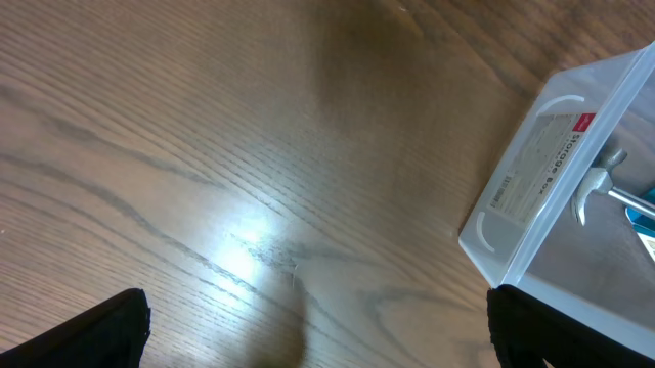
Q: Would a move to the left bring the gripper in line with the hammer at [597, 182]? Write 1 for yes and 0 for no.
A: 0
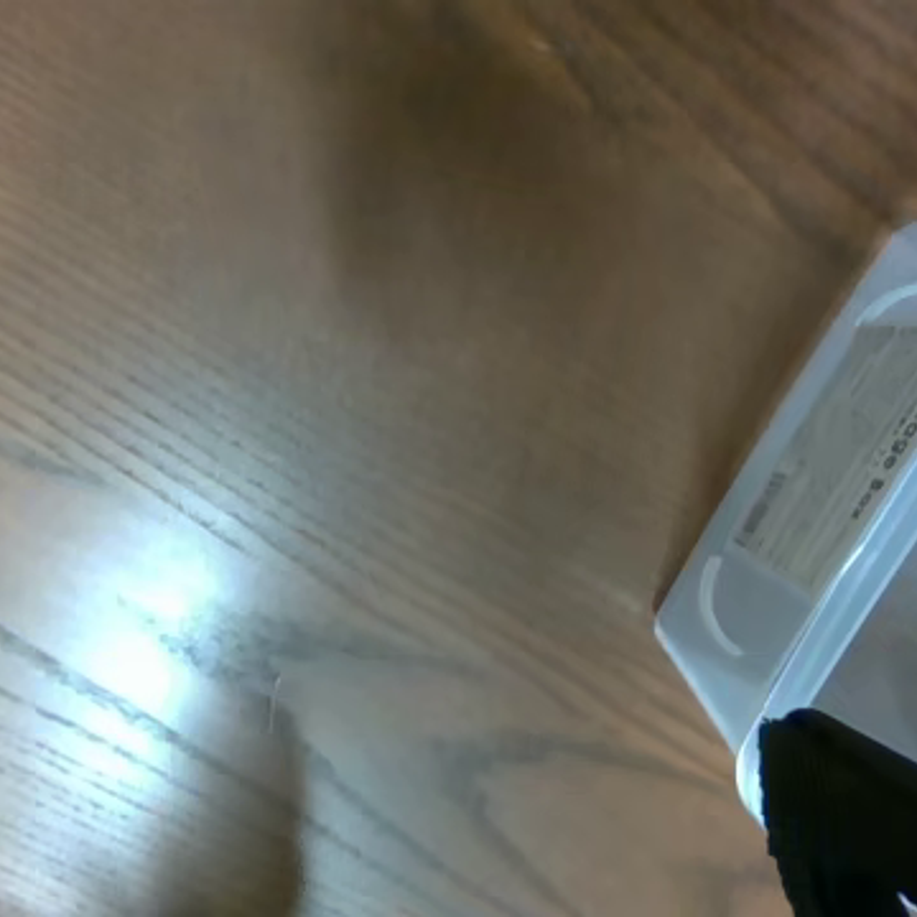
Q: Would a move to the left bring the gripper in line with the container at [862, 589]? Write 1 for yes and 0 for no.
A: 0
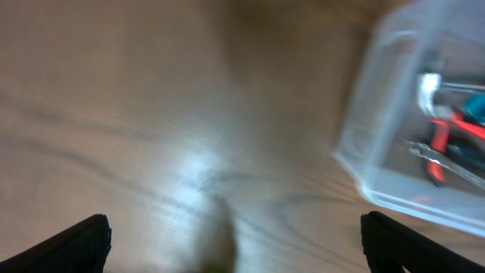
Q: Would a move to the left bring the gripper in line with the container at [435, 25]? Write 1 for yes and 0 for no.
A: 0
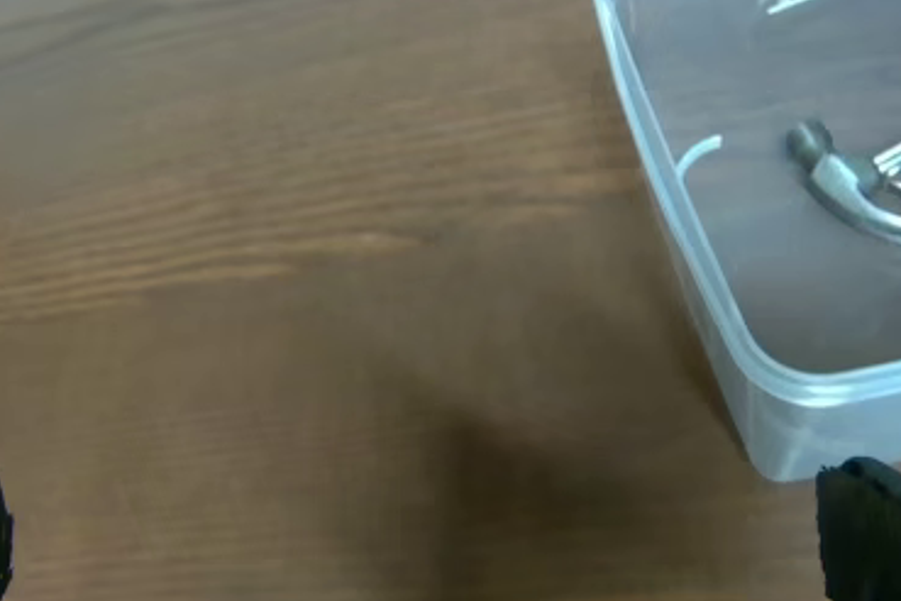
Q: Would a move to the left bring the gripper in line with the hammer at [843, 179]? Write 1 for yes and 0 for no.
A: 0
